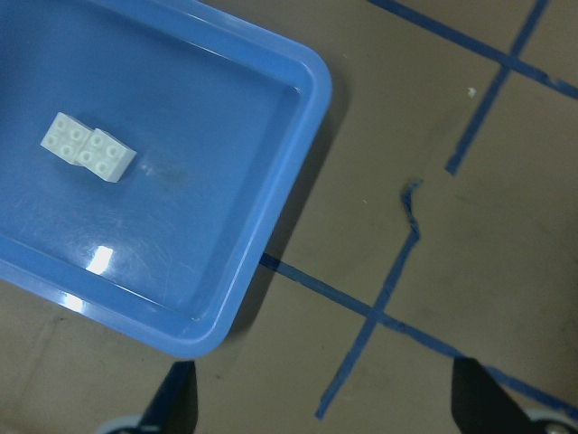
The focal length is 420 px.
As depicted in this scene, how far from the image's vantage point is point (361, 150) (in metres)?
0.349

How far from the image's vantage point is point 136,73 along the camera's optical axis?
14.16 inches

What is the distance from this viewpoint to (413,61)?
347 millimetres

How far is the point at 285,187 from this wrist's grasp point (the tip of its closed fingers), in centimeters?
18.3

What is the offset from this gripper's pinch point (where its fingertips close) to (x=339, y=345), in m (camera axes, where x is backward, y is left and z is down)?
(-0.192, -0.027, 0.051)

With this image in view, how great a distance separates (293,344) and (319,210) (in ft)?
0.378

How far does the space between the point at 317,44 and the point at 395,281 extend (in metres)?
0.209

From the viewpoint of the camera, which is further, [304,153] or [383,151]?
[383,151]

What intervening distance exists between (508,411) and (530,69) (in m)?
0.318

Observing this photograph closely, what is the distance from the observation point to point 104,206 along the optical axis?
1.188 ft

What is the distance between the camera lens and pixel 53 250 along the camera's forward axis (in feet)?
1.197

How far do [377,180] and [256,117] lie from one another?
0.376 ft

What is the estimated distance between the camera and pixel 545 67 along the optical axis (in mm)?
341

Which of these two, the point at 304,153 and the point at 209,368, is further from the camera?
the point at 209,368

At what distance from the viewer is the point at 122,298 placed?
35.2cm

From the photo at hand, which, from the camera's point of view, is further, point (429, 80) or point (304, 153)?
point (429, 80)

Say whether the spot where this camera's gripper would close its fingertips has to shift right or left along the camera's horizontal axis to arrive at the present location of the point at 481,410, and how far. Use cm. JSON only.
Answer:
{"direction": "right", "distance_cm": 4.4}

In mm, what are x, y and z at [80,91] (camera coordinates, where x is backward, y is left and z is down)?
(-363, 186, -107)

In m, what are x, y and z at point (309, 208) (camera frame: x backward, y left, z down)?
(-0.352, -0.013, -0.005)

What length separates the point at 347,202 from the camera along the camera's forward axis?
0.350 meters

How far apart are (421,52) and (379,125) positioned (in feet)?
0.226

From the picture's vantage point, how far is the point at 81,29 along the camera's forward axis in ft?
1.188

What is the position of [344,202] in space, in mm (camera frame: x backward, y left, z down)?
(-350, -42, -10)

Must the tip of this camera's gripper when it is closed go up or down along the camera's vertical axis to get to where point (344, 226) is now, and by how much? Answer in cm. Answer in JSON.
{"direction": "up", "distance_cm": 5.0}

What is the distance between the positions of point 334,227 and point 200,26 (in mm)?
195
